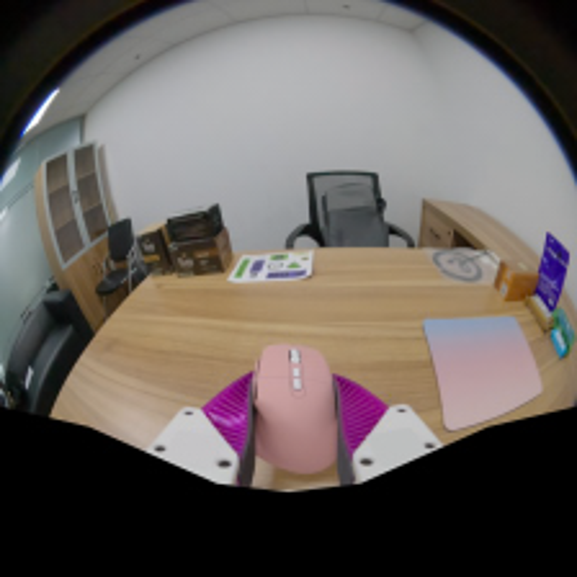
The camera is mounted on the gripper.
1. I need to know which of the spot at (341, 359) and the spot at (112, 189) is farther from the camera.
the spot at (112, 189)
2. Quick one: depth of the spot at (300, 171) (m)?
around 1.48 meters
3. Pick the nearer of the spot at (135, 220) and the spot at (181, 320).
the spot at (181, 320)
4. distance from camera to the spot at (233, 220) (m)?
around 1.76 meters
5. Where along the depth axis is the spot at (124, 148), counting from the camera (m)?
around 1.40 meters
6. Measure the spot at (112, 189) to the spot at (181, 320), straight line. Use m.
around 2.36 meters
